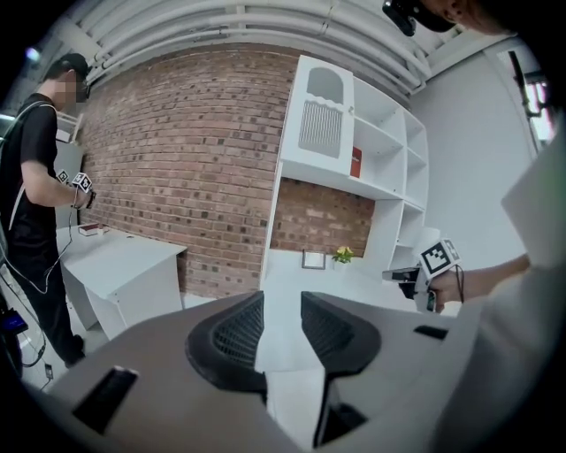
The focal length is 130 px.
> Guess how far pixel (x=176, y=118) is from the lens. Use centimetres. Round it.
About 64cm.
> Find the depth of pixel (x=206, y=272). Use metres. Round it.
About 0.83m.
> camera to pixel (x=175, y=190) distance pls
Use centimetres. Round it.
About 73cm.
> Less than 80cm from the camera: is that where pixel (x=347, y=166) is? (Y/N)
Y.
